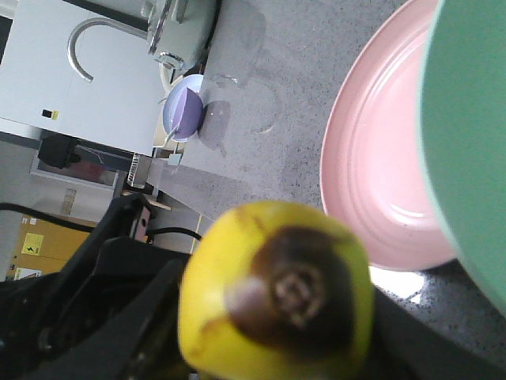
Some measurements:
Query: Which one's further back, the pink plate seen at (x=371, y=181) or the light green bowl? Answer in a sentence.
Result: Measured from the camera, the farther of the pink plate seen at (x=371, y=181) and the light green bowl is the pink plate.
